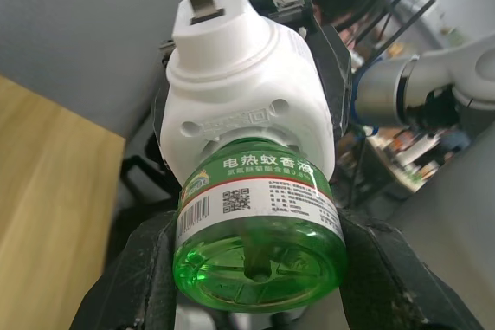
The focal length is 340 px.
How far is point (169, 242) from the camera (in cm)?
8.0
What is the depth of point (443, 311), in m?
0.058
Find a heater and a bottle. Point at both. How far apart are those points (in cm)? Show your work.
Heater: pixel (248, 80), depth ≈ 9.1 cm
Bottle: pixel (257, 235), depth ≈ 7.2 cm
Difference in the image plane ≈ 3.9 cm
Depth difference = 9.1 - 7.2 = 1.9 cm
Total distance = √(difference in the image plane² + depth difference²) = √(3.9² + 1.9²) = 4.3 cm
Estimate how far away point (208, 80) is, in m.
0.093
